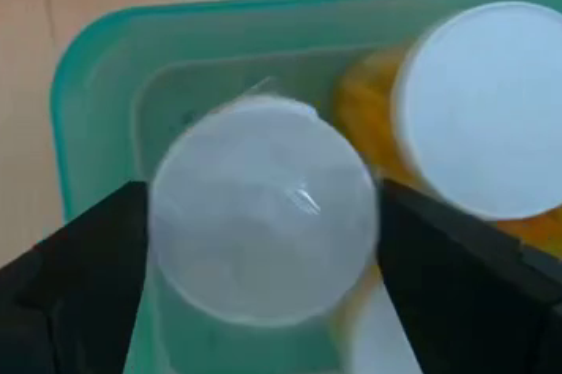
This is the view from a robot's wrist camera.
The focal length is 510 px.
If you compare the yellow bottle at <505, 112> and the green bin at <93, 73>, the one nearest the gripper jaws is the yellow bottle.
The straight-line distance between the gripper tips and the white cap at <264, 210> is 0.016 m.
